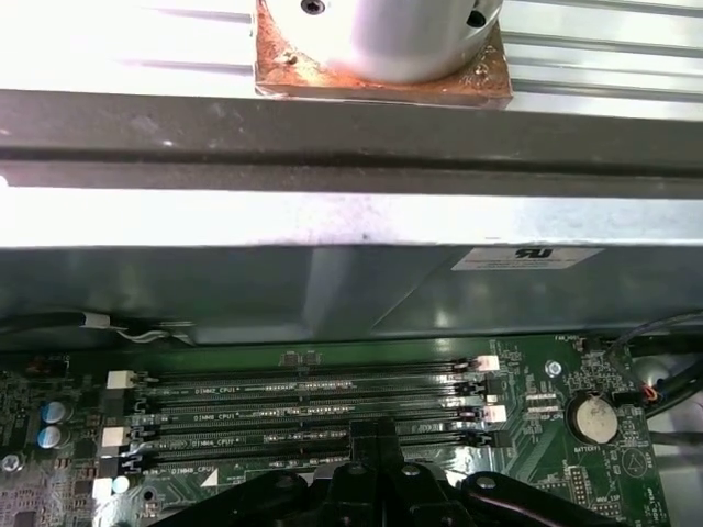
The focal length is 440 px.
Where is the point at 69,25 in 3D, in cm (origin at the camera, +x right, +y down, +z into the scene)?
(-16.3, -14.1, 25.1)

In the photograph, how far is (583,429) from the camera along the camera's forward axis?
0.635 ft

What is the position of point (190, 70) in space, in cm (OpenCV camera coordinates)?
(-9.3, -11.6, 25.4)

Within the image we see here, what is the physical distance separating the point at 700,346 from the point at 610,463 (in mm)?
96

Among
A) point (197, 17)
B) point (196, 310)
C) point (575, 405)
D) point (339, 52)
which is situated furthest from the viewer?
point (197, 17)

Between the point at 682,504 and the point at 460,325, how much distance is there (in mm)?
151

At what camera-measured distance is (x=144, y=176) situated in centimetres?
4.8

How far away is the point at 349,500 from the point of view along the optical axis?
0.310 ft

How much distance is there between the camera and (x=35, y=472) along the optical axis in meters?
0.164

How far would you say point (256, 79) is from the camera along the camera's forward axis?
9.70 inches

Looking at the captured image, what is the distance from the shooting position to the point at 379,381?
19.1 centimetres

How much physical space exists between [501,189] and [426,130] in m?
0.012

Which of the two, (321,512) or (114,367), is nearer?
(321,512)

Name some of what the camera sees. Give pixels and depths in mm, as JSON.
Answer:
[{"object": "silver cylinder", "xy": [374, 29], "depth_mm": 228}, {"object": "brown plate", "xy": [285, 77], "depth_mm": 249}]

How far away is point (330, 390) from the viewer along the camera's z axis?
18.7 cm

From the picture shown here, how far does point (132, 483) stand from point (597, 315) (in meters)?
0.197

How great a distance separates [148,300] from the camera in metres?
0.128

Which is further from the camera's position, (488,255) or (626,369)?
(626,369)
